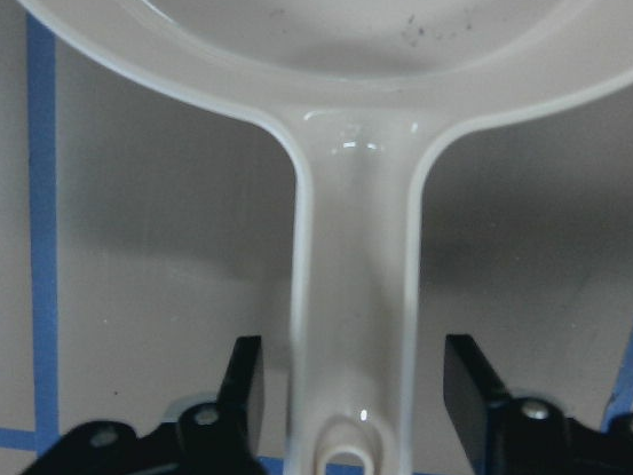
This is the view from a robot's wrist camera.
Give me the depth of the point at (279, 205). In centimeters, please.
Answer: Estimated at 19.9cm.
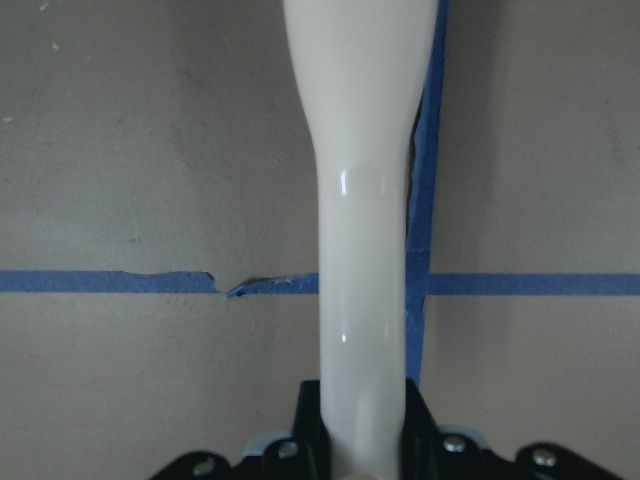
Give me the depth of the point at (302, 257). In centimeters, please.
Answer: Estimated at 18.8cm.
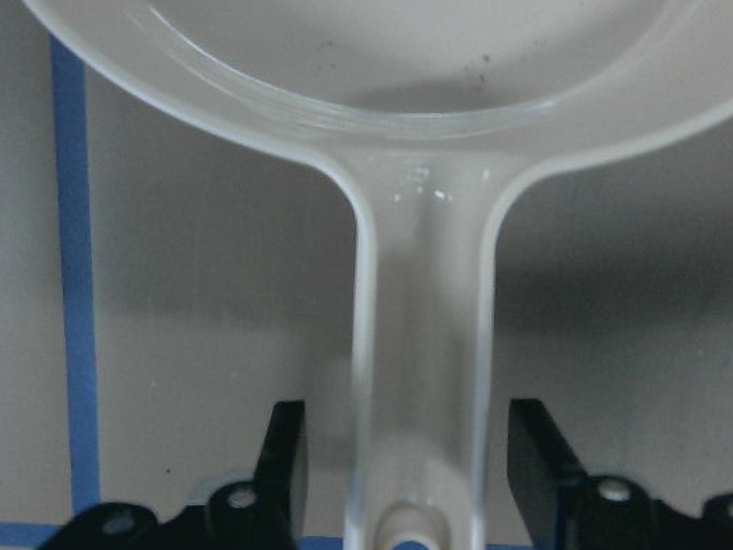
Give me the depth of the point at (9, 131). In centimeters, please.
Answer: Estimated at 20.0cm.
